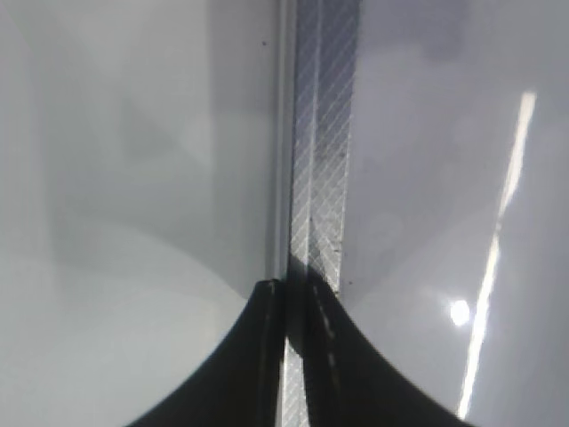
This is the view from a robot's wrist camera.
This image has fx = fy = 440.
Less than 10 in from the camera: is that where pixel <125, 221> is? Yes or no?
yes
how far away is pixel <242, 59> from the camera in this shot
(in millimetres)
108 mm
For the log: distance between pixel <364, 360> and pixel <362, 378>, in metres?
0.007 m
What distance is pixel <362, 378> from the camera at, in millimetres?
73 mm
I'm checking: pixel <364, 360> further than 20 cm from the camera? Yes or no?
no
